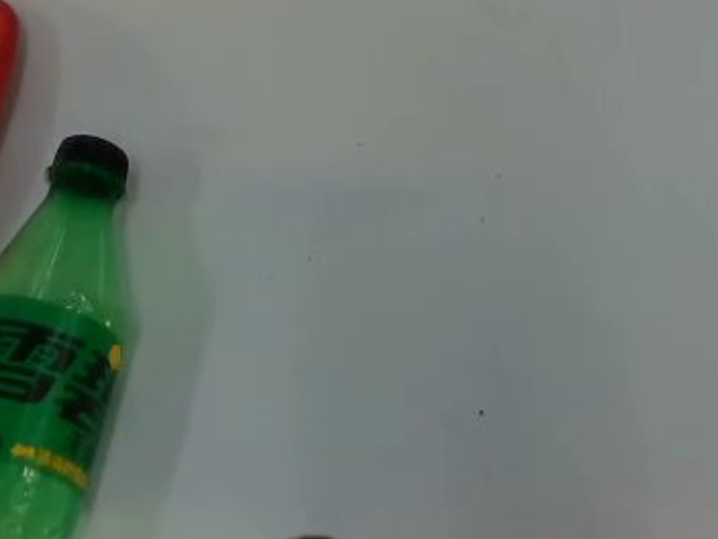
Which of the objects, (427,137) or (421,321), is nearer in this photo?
(421,321)

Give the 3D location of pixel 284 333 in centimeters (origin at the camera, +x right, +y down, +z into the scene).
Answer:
(-3.0, 2.6, 50.5)

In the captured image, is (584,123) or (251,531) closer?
(251,531)

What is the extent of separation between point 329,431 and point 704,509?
14.4 cm

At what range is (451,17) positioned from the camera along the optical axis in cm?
58.2

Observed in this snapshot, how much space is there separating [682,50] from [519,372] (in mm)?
180

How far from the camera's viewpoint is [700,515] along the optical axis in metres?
0.454

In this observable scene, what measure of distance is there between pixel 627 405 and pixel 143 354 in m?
0.193

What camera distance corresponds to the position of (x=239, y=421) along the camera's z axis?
1.597 ft

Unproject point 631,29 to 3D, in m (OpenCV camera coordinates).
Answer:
(0.126, -0.111, 0.571)

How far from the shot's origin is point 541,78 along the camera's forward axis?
1.840ft

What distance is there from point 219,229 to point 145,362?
67 millimetres

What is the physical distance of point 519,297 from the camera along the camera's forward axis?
0.505 m

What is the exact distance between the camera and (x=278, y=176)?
0.544 metres

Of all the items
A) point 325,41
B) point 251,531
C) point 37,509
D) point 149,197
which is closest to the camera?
point 37,509

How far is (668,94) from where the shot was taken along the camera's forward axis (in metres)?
0.551

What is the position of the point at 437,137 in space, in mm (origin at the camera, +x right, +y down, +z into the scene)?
(35, -58, 548)

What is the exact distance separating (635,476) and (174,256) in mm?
210

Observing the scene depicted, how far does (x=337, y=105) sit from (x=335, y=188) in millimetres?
45

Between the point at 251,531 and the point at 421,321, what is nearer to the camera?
the point at 251,531

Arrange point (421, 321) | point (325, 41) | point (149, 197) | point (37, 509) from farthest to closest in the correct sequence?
point (325, 41)
point (149, 197)
point (421, 321)
point (37, 509)

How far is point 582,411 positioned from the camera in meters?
0.478

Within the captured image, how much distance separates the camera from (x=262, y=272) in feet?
1.707
